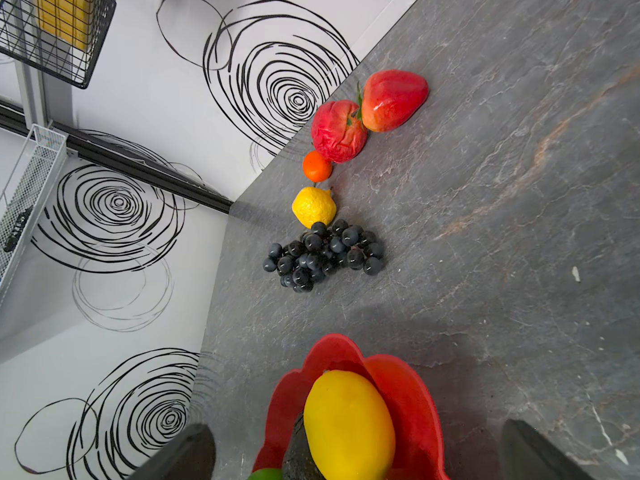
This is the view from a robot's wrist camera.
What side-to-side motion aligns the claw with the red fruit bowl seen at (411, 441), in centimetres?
4.1 to the right
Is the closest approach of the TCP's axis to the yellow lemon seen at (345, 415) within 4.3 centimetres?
nope
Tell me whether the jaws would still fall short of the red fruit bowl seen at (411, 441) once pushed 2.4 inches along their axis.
yep
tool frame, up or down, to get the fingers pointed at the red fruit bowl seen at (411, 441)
down
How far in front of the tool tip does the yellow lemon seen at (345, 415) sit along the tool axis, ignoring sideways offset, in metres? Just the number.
0.088
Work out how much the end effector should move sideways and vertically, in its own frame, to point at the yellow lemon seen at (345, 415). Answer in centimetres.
0.9 to the left, 10.1 down
